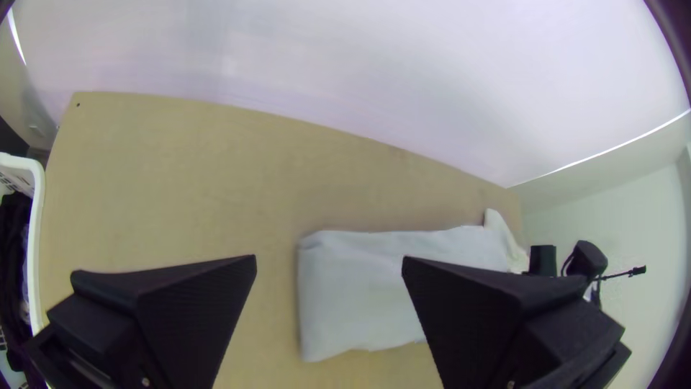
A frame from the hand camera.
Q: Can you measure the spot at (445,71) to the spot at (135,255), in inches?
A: 23 inches
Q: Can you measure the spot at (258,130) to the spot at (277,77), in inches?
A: 6 inches
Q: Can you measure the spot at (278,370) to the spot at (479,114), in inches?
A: 26 inches
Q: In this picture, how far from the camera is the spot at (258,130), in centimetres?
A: 34 centimetres
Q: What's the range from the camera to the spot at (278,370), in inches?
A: 11 inches
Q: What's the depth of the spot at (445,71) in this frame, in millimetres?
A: 387 millimetres
